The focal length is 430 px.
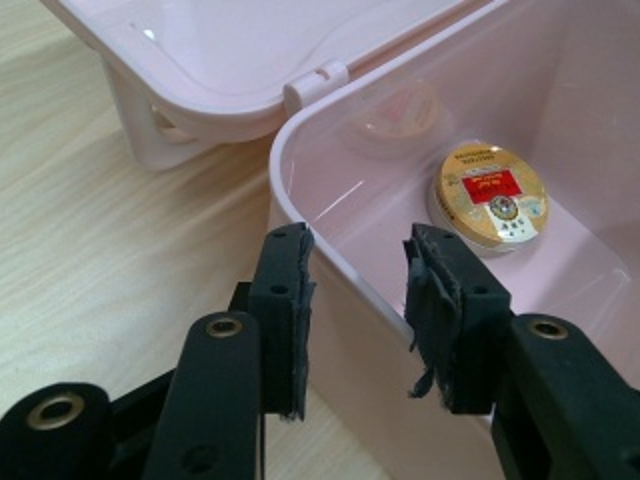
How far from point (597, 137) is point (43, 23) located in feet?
1.158

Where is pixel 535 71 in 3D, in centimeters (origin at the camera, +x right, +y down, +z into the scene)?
(12.1, -9.5, 24.1)

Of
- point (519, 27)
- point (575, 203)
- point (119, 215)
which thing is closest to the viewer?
point (519, 27)

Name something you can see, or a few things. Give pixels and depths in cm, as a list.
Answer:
- tin (489, 197): 24.5 cm

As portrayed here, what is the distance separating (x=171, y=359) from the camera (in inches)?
8.13

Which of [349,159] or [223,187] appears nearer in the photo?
[349,159]

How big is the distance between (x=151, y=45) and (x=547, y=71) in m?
0.208

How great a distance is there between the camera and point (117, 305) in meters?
0.213

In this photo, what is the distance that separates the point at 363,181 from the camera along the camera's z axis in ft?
0.729

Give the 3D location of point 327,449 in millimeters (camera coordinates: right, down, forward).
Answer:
(3, 97, 201)

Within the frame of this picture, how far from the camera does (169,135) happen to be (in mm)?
216

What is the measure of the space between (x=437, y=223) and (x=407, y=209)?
0.021 meters

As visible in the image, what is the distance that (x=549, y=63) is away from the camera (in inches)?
9.32

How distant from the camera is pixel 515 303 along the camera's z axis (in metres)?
0.249

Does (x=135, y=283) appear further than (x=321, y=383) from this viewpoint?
Yes

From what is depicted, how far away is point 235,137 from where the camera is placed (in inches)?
5.57

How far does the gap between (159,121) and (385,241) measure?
0.450 ft

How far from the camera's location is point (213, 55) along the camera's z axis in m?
0.170
